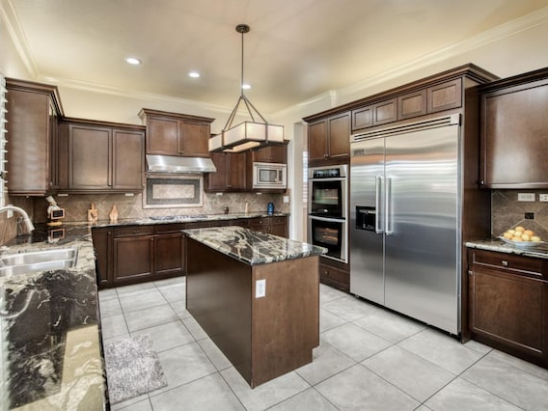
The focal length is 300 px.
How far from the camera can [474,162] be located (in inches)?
117

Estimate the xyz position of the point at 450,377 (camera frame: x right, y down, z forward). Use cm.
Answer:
(131, 129, 232)

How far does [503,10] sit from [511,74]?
0.63 m

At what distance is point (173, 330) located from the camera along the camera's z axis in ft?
9.72

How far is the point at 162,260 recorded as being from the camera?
14.7ft

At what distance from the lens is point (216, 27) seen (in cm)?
300

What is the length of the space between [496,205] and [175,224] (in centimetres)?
401

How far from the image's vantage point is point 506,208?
311cm

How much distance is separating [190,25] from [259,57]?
968 millimetres

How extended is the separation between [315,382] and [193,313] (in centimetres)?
155

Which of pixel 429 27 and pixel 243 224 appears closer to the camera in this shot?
pixel 429 27

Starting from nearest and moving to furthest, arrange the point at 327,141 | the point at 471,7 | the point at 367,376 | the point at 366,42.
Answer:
1. the point at 367,376
2. the point at 471,7
3. the point at 366,42
4. the point at 327,141

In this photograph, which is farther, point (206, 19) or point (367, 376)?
point (206, 19)

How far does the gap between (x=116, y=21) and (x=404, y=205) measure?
11.3 ft

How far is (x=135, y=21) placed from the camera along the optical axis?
2.85 meters

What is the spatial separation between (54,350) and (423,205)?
3.15m

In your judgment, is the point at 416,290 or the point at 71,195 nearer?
the point at 416,290

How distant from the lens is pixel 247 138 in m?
2.57

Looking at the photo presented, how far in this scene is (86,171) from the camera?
163 inches

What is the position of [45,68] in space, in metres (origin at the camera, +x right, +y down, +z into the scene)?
(-3.00, -1.80, 3.83)

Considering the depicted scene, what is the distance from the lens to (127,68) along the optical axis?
3.89 m

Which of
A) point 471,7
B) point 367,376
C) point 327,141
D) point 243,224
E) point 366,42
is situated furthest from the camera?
point 243,224

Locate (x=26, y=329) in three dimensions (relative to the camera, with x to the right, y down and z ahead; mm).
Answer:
(-879, 440, 1033)
